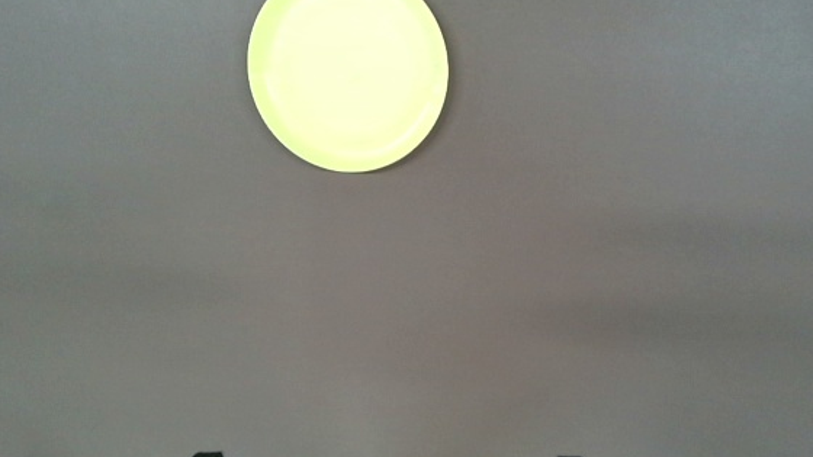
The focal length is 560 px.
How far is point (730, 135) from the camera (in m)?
0.541
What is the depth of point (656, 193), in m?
0.561
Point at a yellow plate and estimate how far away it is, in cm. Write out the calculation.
Location: (347, 47)
Opposite edges: (248, 66), (447, 66)
Apparent size = 447 - 248 = 199 px
True size ≈ 18.4 cm
Depth = focal length * true size / apparent size = 560 * 18.4 / 199 = 51.8 cm
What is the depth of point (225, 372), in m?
0.638
